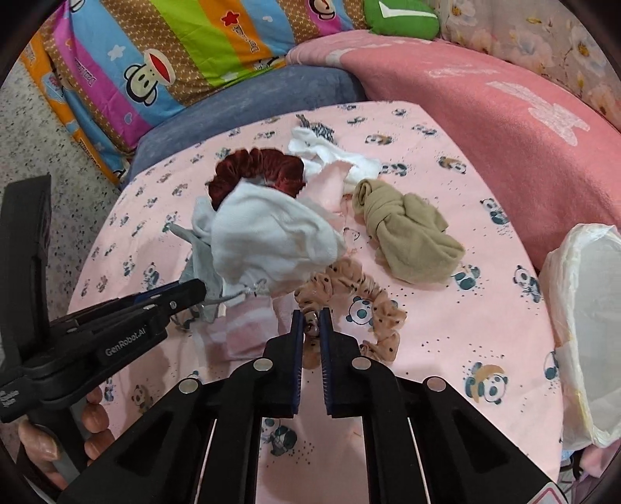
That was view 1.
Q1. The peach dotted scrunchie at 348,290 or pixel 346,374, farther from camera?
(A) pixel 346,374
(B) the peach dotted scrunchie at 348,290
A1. B

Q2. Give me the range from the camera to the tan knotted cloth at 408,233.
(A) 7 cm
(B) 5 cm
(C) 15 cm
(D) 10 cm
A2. C

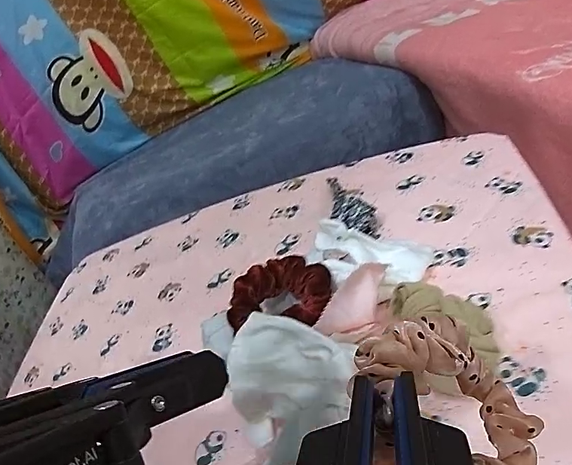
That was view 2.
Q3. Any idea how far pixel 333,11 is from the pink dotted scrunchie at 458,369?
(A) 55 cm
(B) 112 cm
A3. B

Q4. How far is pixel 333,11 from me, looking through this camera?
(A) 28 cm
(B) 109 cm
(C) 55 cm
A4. B

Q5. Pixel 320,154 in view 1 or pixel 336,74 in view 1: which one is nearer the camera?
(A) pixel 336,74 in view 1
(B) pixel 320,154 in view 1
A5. B

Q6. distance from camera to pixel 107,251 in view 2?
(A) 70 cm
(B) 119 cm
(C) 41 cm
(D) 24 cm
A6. A

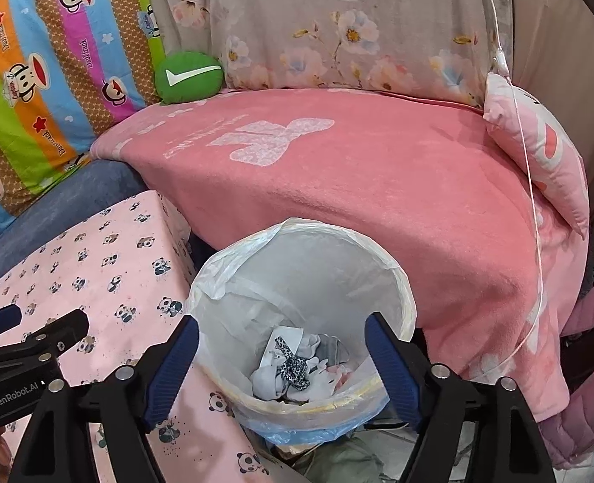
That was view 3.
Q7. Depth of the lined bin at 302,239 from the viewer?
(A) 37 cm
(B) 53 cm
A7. A

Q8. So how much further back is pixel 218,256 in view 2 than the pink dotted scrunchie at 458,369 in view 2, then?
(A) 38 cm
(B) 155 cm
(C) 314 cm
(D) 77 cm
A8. A

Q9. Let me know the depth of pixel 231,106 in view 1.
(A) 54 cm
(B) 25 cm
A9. A

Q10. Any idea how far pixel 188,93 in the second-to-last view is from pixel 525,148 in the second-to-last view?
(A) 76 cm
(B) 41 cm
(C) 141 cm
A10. A

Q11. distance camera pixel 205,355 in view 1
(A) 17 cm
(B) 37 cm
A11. A

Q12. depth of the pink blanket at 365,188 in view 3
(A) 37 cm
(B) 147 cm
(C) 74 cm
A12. A

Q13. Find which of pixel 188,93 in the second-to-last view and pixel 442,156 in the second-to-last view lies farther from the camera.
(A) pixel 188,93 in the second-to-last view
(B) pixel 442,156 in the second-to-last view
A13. A

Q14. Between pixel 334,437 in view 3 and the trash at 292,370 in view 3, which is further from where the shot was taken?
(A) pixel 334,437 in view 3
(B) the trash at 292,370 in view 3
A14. B

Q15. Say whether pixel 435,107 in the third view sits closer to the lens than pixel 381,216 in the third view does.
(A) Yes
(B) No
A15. B

